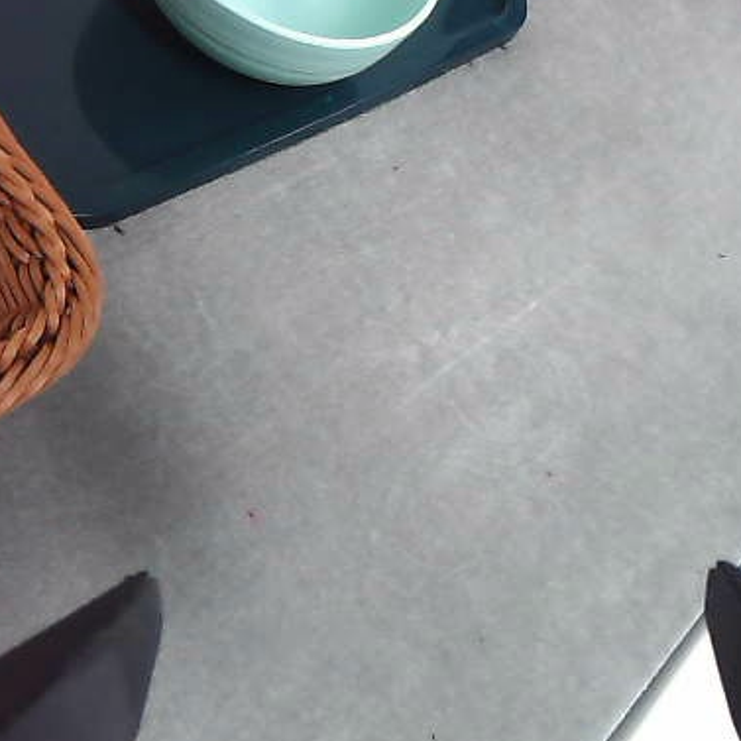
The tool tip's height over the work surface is 182 millimeters.
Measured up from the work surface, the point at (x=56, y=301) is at 62 millimeters.
